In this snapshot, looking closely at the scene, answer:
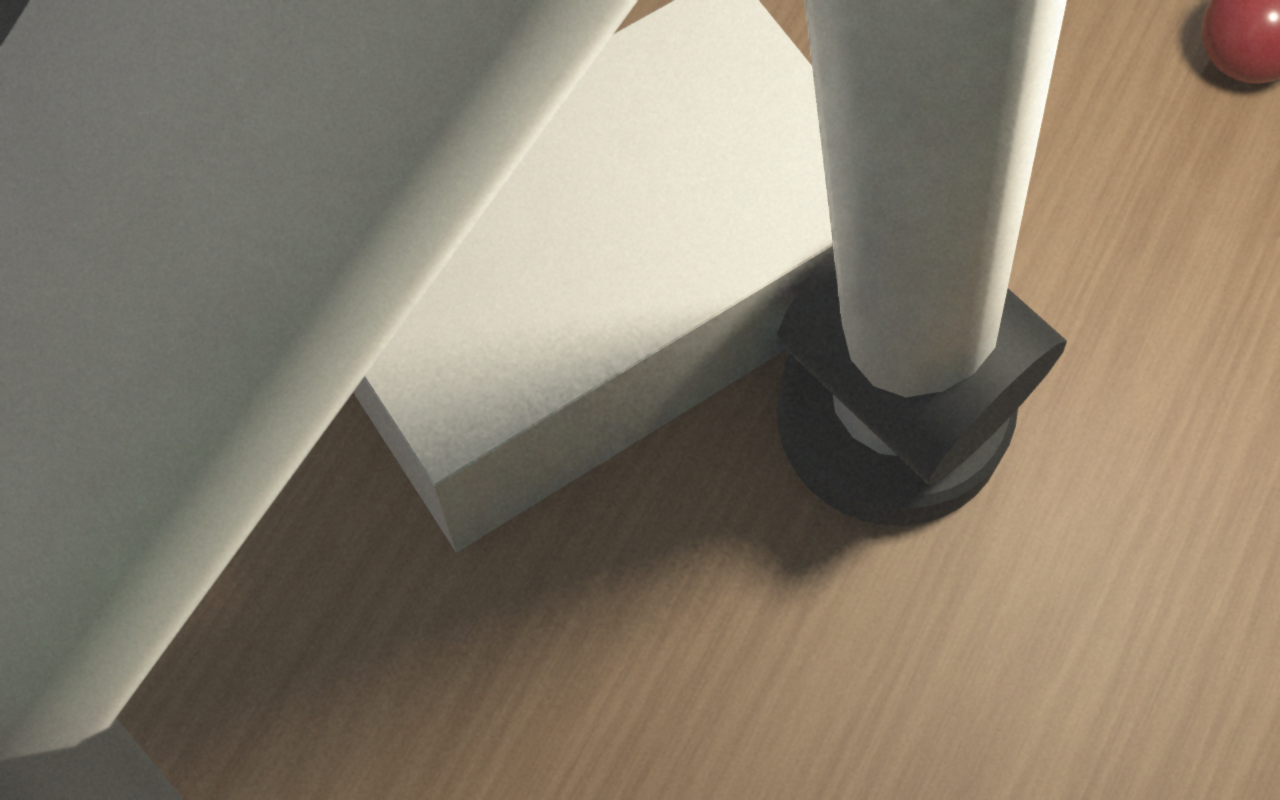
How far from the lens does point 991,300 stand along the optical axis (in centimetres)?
60.2

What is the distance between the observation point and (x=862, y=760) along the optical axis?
76.4cm

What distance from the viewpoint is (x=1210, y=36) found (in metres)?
0.869

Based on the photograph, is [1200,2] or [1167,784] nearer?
[1167,784]

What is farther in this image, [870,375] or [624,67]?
[624,67]

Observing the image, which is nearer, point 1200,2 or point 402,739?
point 402,739

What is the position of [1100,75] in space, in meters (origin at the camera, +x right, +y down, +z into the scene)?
(0.241, -0.170, 0.896)

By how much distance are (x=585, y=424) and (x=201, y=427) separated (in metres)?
0.538

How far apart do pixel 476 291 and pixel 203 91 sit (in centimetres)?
54.2

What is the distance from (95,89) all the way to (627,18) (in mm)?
725

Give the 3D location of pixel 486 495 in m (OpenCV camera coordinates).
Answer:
(-0.068, 0.042, 0.757)

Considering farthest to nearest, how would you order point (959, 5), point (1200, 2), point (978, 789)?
point (1200, 2)
point (978, 789)
point (959, 5)

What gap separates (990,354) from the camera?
0.692 metres

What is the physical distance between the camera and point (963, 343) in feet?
2.082

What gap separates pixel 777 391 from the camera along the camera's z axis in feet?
2.721

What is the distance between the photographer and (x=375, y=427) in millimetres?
822

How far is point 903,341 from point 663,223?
0.549ft

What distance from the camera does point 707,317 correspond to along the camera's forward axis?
2.421 ft

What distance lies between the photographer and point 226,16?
7.81 inches

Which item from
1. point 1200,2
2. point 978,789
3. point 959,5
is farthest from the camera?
point 1200,2

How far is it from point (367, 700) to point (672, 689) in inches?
5.42

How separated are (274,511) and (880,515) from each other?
283mm

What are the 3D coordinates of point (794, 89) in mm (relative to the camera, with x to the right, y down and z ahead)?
(70, -141, 780)
